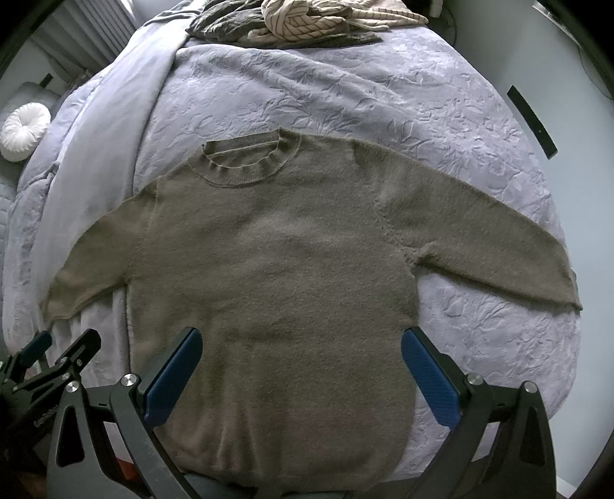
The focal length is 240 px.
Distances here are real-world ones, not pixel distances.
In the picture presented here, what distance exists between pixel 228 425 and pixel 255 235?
0.827 ft

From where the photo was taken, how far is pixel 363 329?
0.248 metres

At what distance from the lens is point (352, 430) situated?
0.717 feet

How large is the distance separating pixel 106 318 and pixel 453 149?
2.025 ft

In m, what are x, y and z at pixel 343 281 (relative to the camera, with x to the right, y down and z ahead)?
(0.050, 0.025, 0.267)

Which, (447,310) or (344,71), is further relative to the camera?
(344,71)

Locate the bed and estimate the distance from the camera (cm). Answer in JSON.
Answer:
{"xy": [345, 85], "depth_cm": 30.3}

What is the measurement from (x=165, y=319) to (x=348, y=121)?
15.44 inches

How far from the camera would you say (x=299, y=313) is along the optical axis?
26.5cm

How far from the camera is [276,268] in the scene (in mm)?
282

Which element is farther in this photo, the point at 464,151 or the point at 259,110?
the point at 259,110

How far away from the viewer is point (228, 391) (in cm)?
25.3

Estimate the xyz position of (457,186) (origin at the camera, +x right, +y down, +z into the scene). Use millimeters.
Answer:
(214, -99, 257)

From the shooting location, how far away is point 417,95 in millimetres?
290

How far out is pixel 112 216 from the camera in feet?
1.087

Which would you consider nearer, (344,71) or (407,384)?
(407,384)

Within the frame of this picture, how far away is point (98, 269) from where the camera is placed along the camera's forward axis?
12.17 inches

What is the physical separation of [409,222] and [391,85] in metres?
0.256
